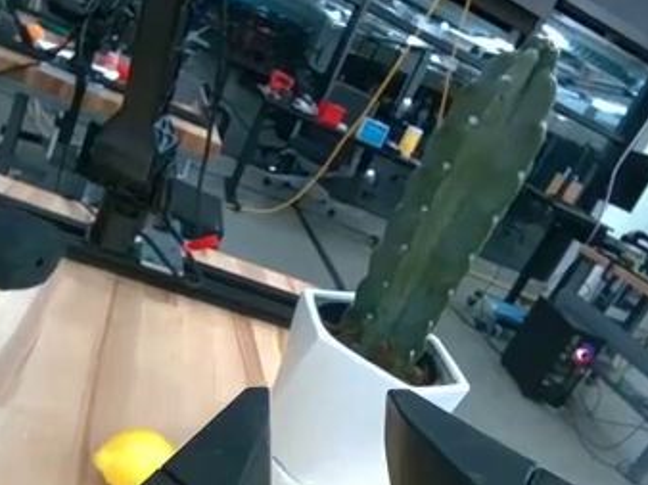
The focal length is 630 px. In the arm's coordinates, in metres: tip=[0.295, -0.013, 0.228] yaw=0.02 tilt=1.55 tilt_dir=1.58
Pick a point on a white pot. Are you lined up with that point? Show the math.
White pot: pixel (328, 393)
Spot straight below the gripper: below the picture
Offset right in the picture ~ 0.084 m
Offset up in the picture ~ 0.293 m
Picture right, in the arm's axes = (cos(yaw), sin(yaw)) = (cos(0.02), sin(0.02)) = (1.000, 0.020)
Picture up, in the arm's axes = (-sin(yaw), cos(yaw)) = (-0.020, 1.000)
Move = offset right * picture right + offset up * picture up = 0.084 * (1.000, 0.020) + 0.293 * (-0.020, 1.000) = (0.078, 0.295) m
Goal = tip + move = (0.295, -0.013) + (0.078, 0.295) = (0.373, 0.282) m
Distance to move = sqrt(0.078**2 + 0.295**2) = 0.305 m
Lined up (within 0.02 m)? 0.305 >= 0.02, so no
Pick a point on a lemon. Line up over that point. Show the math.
Lemon: pixel (137, 451)
Spot straight below the gripper: below the picture
Offset right in the picture ~ -0.026 m
Offset up in the picture ~ 0.242 m
Picture right, in the arm's axes = (cos(yaw), sin(yaw)) = (cos(0.02), sin(0.02)) = (1.000, 0.020)
Picture up, in the arm's axes = (-sin(yaw), cos(yaw)) = (-0.020, 1.000)
Move = offset right * picture right + offset up * picture up = -0.026 * (1.000, 0.020) + 0.242 * (-0.020, 1.000) = (-0.031, 0.241) m
Goal = tip + move = (0.295, -0.013) + (-0.031, 0.241) = (0.264, 0.228) m
Distance to move = sqrt((-0.031)**2 + 0.241**2) = 0.243 m
Lined up to begin with (within 0.02 m)? 0.243 >= 0.02, so no
